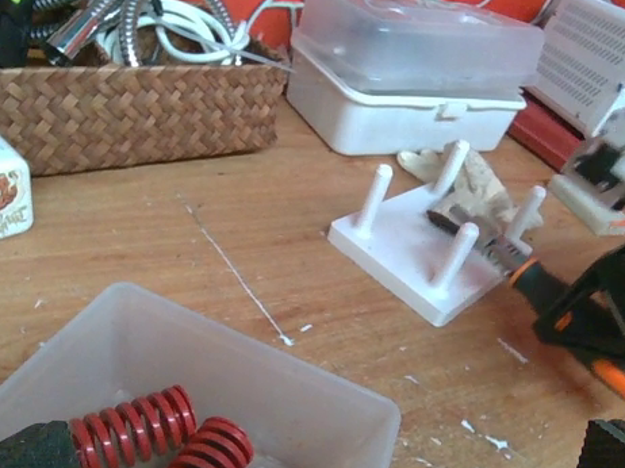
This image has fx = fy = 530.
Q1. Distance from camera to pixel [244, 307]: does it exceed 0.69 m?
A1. no

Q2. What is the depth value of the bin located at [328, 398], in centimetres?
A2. 23.6 cm

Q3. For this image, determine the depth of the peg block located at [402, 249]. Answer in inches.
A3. 16.8 in

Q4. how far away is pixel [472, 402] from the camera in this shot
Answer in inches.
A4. 13.2 in

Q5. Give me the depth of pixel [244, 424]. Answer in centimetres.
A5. 26.1 cm

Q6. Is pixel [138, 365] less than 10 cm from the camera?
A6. no

